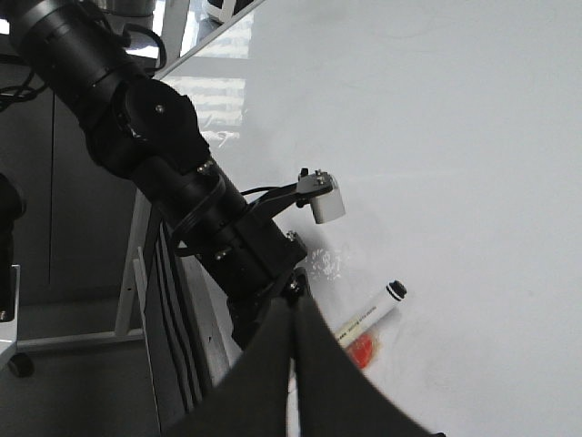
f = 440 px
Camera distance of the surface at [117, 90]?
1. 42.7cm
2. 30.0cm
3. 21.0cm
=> 2.
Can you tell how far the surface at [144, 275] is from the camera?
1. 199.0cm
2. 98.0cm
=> 2.
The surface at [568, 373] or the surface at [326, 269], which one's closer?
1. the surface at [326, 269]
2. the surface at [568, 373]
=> 2.
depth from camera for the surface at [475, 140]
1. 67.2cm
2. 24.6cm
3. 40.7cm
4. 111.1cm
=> 3.
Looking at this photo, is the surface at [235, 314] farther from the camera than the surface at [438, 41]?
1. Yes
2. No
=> 2.
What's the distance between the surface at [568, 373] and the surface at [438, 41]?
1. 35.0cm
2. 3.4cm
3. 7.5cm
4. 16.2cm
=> 1.
